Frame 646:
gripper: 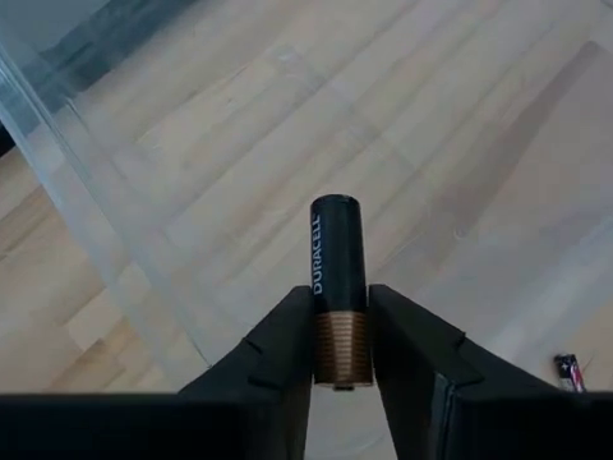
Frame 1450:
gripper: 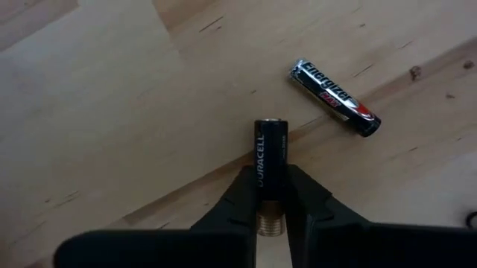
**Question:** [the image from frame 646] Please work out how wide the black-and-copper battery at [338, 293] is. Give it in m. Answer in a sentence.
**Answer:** To grasp the black-and-copper battery at [338, 293], the gripper must open about 0.014 meters.

